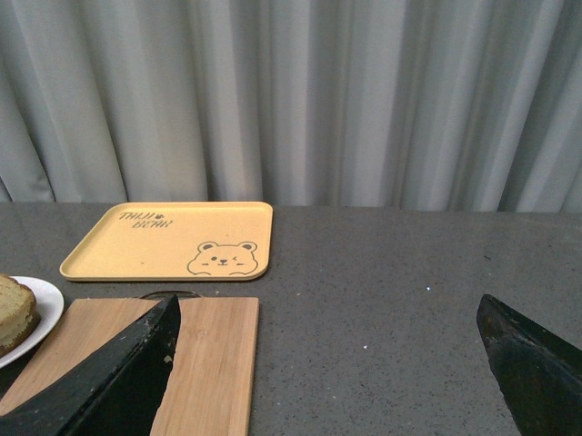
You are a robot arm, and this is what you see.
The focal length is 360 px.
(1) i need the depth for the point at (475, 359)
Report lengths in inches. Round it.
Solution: 16 inches
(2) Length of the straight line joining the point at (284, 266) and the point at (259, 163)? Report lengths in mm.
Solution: 250 millimeters
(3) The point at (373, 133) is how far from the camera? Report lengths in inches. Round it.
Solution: 26 inches
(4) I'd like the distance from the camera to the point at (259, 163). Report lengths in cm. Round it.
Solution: 72 centimeters
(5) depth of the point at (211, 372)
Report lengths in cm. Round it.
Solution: 37 centimeters
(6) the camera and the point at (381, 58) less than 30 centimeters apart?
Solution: no
